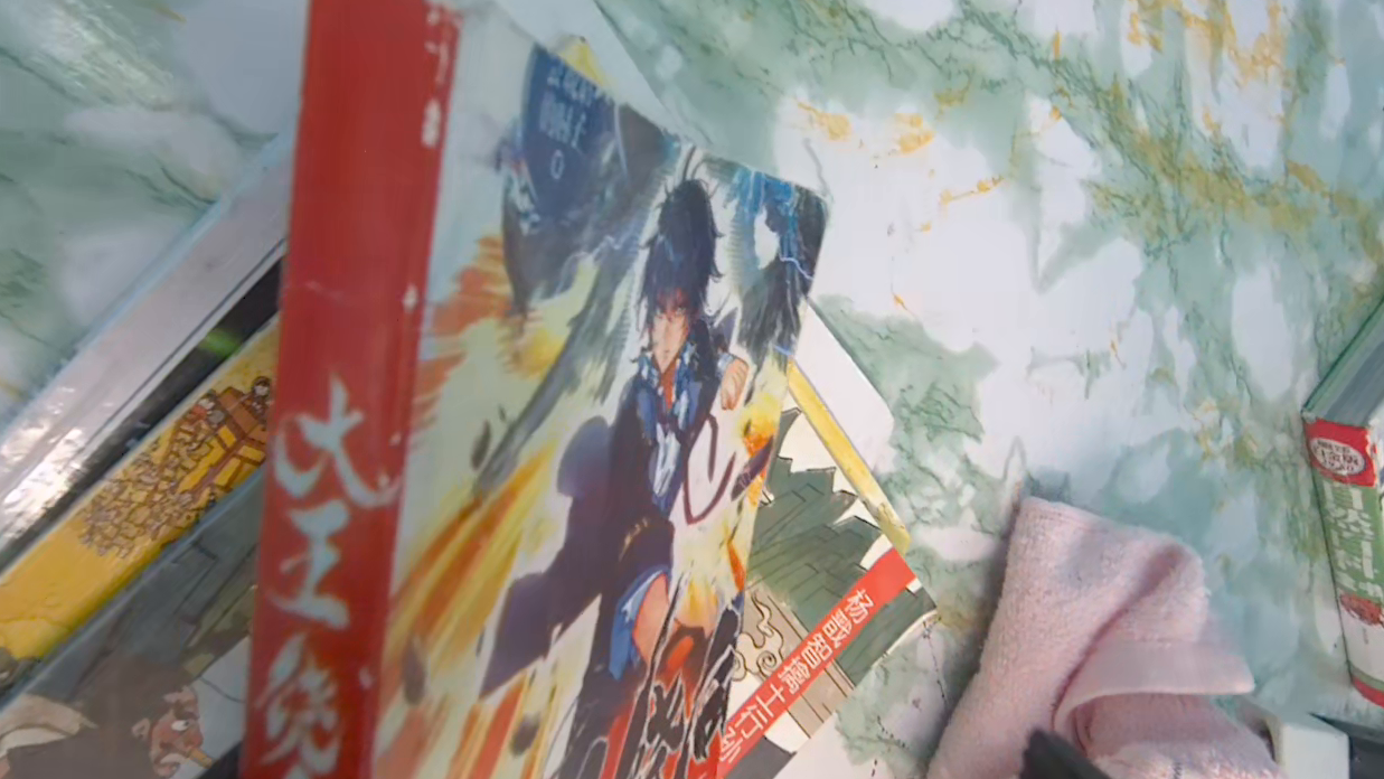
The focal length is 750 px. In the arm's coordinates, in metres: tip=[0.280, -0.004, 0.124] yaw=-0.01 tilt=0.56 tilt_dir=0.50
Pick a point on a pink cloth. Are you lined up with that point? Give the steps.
Pink cloth: pixel (1111, 663)
Spot straight below the gripper: (585, 703)
Offset right in the picture ≈ 0.226 m
Offset up in the picture ≈ -0.090 m (measured in the arm's xy plane; from this camera angle, the point appears above the landing spot)
Picture right, in the arm's axes = (cos(yaw), sin(yaw)) = (cos(-0.01), sin(-0.01)) = (1.000, -0.010)
Picture up, in the arm's axes = (-sin(yaw), cos(yaw)) = (0.010, 1.000)
Move = offset right × picture right + offset up × picture up = 0.226 × (1.000, -0.010) + (-0.090) × (0.010, 1.000) = (0.225, -0.092) m
Goal = tip + move = (0.280, -0.004) + (0.225, -0.092) = (0.505, -0.096) m
Length of the move = √(0.225² + (-0.092)²) = 0.243 m
Lined up (within 0.02 m)? 0.243 ≥ 0.02, so no
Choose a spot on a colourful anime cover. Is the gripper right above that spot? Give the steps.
Colourful anime cover: pixel (179, 471)
Spot straight below the gripper: (585, 703)
Offset right in the picture ≈ -0.052 m
Offset up in the picture ≈ 0.013 m
Picture right, in the arm's axes = (cos(yaw), sin(yaw)) = (cos(-0.01), sin(-0.01)) = (1.000, -0.010)
Picture up, in the arm's axes = (-sin(yaw), cos(yaw)) = (0.010, 1.000)
Move = offset right × picture right + offset up × picture up = -0.052 × (1.000, -0.010) + 0.013 × (0.010, 1.000) = (-0.052, 0.014) m
Goal = tip + move = (0.280, -0.004) + (-0.052, 0.014) = (0.228, 0.010) m
Length of the move = √((-0.052)² + 0.014²) = 0.054 m
Lined up (within 0.02 m)? 0.054 ≥ 0.02, so no
